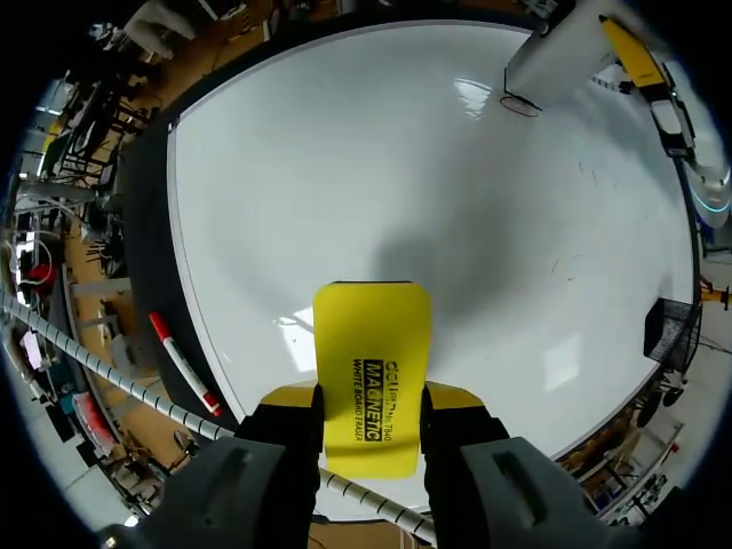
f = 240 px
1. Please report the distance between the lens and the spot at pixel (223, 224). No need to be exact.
Approximately 19 cm.
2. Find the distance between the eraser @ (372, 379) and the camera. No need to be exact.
About 10 cm from the camera.
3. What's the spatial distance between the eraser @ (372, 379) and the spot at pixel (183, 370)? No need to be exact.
Looks like 25 cm.
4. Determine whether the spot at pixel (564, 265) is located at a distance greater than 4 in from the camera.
Yep.
